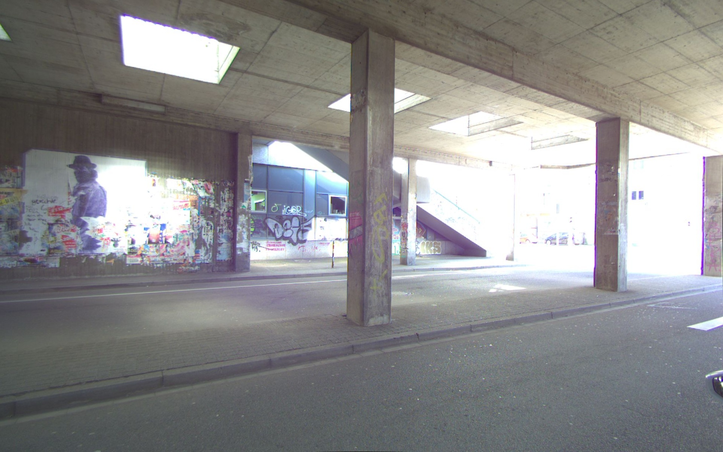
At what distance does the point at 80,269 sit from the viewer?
402 inches

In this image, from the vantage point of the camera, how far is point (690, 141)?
11398 mm

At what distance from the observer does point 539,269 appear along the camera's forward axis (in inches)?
571

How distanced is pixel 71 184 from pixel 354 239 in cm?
926

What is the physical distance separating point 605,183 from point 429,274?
5639mm

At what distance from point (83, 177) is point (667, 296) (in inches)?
592

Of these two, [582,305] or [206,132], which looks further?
[206,132]

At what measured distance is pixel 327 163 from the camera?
16126 mm

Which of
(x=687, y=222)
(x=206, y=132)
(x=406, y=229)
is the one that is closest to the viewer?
(x=206, y=132)

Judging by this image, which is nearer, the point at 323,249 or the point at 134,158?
the point at 134,158

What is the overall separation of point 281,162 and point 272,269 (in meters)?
6.21

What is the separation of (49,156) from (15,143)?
704 mm

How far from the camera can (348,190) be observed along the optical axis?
547 cm

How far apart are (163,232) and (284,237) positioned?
19.8 feet

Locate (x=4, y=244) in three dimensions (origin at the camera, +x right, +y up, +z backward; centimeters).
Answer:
(-914, -38, -941)

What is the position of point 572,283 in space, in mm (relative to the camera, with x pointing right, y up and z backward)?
(5358, -1345, -9532)

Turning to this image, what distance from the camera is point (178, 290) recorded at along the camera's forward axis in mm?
8492

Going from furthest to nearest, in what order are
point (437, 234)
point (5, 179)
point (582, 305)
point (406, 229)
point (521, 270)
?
point (437, 234) → point (406, 229) → point (521, 270) → point (5, 179) → point (582, 305)

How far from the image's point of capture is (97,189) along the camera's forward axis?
410 inches

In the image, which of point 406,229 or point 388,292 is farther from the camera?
point 406,229

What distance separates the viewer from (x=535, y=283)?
32.6ft

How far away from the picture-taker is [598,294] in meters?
8.03

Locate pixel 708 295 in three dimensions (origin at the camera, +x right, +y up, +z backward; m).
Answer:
(8.02, -1.50, -8.65)
